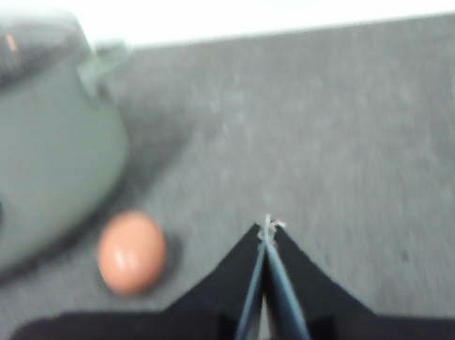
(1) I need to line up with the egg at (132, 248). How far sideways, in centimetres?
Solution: left: 9.1
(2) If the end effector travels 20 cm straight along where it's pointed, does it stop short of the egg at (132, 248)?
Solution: no
